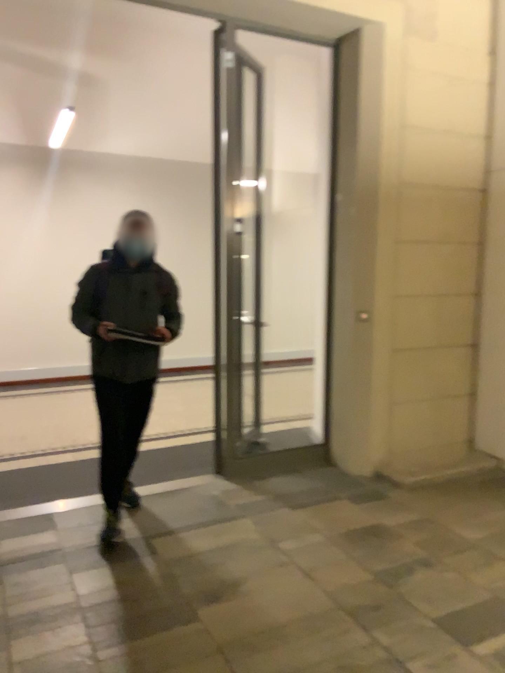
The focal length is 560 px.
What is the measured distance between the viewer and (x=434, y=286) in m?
4.03

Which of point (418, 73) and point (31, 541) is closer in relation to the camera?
point (31, 541)

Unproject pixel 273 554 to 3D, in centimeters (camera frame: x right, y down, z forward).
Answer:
(12, 118, 292)

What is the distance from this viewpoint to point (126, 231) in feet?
10.3

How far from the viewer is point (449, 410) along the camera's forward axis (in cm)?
422

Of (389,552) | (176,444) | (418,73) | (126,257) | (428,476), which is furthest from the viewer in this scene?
(176,444)

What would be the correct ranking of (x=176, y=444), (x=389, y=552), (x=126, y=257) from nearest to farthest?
(x=389, y=552) → (x=126, y=257) → (x=176, y=444)

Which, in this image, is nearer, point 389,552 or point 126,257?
point 389,552

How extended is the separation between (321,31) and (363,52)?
0.33 meters

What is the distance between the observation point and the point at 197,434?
15.4ft

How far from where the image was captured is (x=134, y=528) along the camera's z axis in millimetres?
3166

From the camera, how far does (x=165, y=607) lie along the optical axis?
8.09 feet

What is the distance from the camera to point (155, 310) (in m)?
3.25

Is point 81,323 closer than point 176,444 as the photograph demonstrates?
Yes

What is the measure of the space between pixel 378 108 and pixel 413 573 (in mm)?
2883

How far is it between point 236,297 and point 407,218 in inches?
51.6

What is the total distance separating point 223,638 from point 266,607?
0.27 metres

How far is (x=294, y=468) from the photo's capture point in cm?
412

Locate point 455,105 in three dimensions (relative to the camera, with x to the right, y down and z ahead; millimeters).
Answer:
(1441, -1586, 3943)

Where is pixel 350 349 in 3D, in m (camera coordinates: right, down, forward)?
(0.73, 0.15, 4.12)

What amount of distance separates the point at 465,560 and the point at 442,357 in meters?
1.62

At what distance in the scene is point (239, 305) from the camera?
149 inches

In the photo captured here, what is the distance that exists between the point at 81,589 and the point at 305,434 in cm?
236
